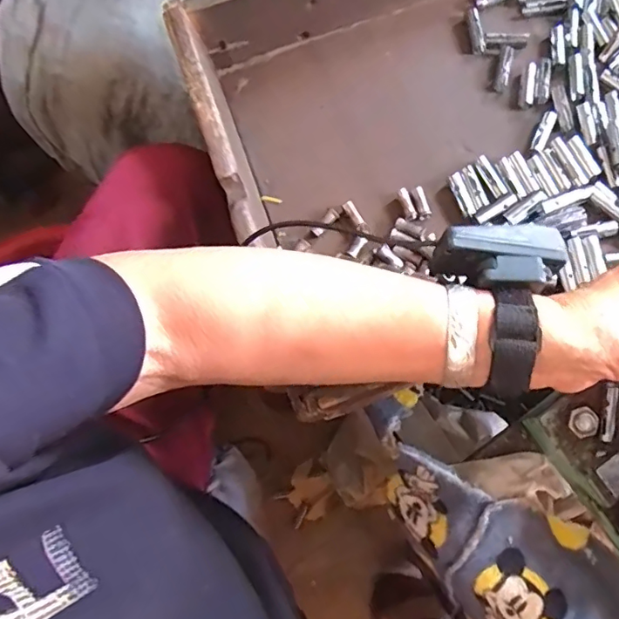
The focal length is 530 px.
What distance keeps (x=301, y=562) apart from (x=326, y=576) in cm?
4.2

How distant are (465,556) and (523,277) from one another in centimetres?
21.9

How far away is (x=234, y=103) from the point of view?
46.4cm

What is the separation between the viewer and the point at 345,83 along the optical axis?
45.5 centimetres

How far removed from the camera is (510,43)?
1.425 feet

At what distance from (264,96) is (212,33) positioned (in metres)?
0.061

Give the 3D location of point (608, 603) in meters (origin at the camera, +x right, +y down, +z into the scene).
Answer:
(0.213, 0.209, 0.346)

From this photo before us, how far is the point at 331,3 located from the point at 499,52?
0.491 feet

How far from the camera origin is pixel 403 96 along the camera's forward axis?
44.1 cm

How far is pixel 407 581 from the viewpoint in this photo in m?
0.725

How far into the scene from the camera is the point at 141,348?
0.258 m

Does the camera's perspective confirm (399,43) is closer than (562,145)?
No

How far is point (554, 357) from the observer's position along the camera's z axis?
0.253 metres

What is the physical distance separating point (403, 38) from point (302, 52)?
0.091 metres

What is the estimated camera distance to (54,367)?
225 millimetres

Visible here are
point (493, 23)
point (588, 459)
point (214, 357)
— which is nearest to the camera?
point (214, 357)

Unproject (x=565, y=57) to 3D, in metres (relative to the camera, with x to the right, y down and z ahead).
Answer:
(0.223, -0.220, 0.420)

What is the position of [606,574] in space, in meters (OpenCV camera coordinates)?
(0.218, 0.195, 0.357)

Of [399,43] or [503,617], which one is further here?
[399,43]

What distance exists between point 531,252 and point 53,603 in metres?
0.260

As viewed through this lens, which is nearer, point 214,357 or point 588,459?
point 214,357

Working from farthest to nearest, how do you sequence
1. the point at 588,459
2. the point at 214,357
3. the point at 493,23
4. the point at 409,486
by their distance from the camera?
the point at 493,23, the point at 409,486, the point at 588,459, the point at 214,357

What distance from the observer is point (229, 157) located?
381 millimetres
